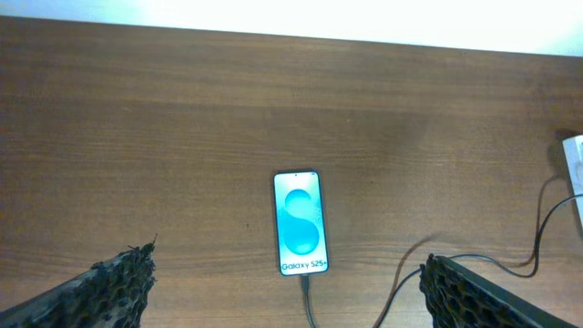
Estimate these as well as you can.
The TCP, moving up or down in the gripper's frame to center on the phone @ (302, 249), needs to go 249 mm down.
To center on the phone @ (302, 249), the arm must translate right.
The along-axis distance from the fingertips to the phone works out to 285 mm.
